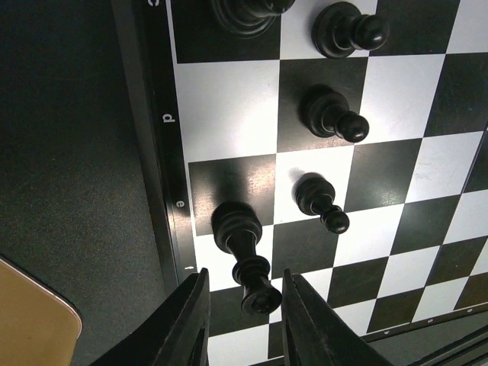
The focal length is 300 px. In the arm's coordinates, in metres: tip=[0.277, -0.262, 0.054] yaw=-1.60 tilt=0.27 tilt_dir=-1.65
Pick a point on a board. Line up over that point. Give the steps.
Board: pixel (407, 268)
Going straight down, the gripper lands at: (247, 288)
Error right in the picture ~ 0.097 m
Error up in the picture ~ -0.038 m, ignoring height (the point only appears above the landing spot because of the viewpoint)
Picture right, in the arm's axes = (cos(yaw), sin(yaw)) = (cos(-1.60), sin(-1.60)) = (-0.029, -1.000)
Picture up, in the arm's axes = (-sin(yaw), cos(yaw)) = (1.000, -0.029)
Move = error right * picture right + error up * picture up = 0.097 * (-0.029, -1.000) + (-0.038) * (1.000, -0.029) = (-0.041, -0.096) m
New position = tip + move = (0.277, -0.262) + (-0.041, -0.096) = (0.236, -0.358) m
Length of the move = sqrt((-0.041)**2 + (-0.096)**2) = 0.104 m
Lined up before moving (within 0.02 m)? 0.104 >= 0.02, so no
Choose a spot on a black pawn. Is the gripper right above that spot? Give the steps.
Black pawn: pixel (343, 30)
Going straight down, the gripper lands at: (247, 288)
Error right in the picture ~ 0.032 m
Error up in the picture ~ 0.074 m
Picture right, in the arm's axes = (cos(yaw), sin(yaw)) = (cos(-1.60), sin(-1.60)) = (-0.029, -1.000)
Picture up, in the arm's axes = (-sin(yaw), cos(yaw)) = (1.000, -0.029)
Move = error right * picture right + error up * picture up = 0.032 * (-0.029, -1.000) + 0.074 * (1.000, -0.029) = (0.073, -0.034) m
New position = tip + move = (0.277, -0.262) + (0.073, -0.034) = (0.350, -0.296) m
Length of the move = sqrt(0.073**2 + (-0.034)**2) = 0.081 m
Lined up (within 0.02 m)? 0.081 >= 0.02, so no
